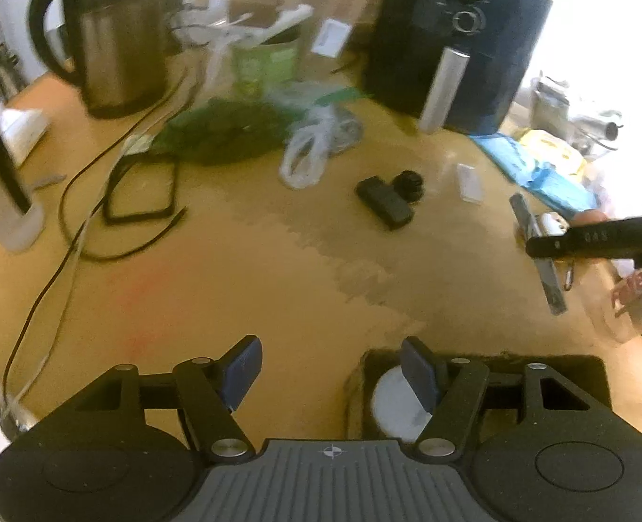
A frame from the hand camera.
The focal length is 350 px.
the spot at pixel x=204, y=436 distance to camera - 64 mm
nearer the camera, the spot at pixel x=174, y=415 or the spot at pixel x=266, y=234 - the spot at pixel x=174, y=415
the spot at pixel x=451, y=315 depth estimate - 327 mm
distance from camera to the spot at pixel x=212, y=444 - 61 mm
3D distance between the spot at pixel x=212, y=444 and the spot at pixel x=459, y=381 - 65 mm
